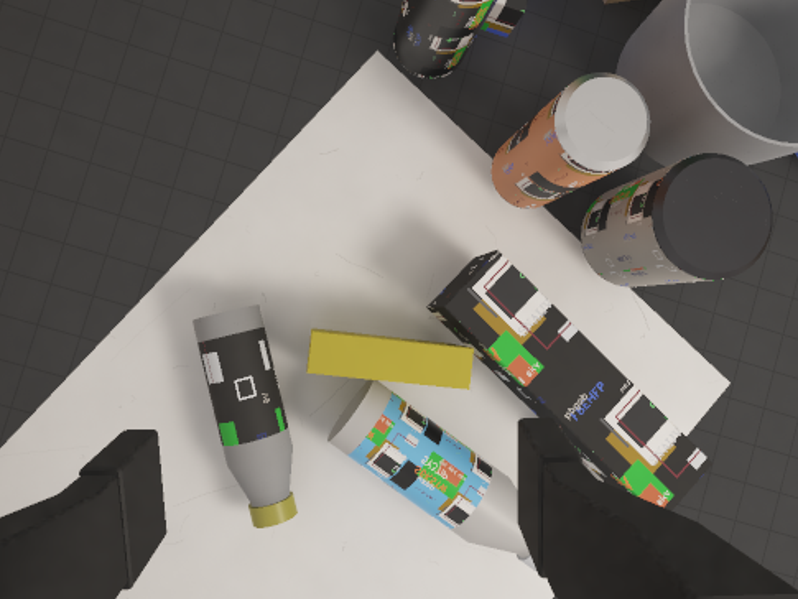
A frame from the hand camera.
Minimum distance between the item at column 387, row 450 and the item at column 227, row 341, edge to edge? approx. 2.3 centimeters
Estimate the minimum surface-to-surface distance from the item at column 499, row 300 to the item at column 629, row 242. approx. 5.5 centimeters
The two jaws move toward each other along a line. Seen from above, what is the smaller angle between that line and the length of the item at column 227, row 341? approx. 78 degrees
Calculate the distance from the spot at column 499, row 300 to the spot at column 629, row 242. approx. 8.8 centimeters
